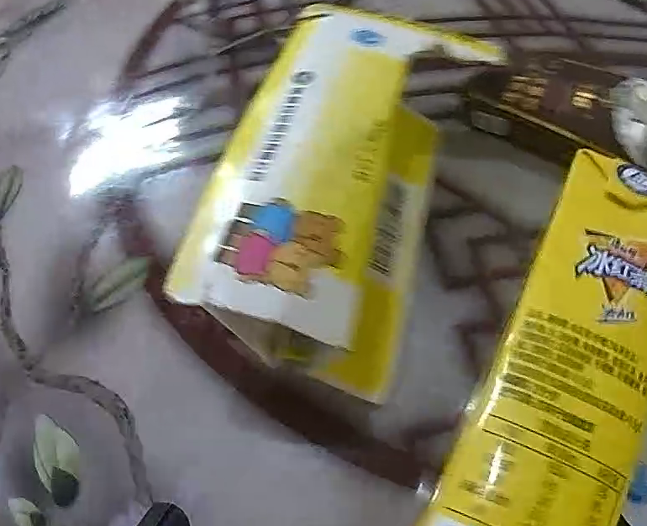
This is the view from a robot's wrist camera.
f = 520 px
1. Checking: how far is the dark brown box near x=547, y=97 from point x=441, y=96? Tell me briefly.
It comes to 5.0 cm.
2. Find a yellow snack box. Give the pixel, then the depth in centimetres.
x=303, y=202, 14.9 cm
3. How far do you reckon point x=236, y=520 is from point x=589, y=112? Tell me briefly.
Straight line: 19.9 cm.
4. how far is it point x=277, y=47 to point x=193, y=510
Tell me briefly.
Around 21.5 cm, point to point.
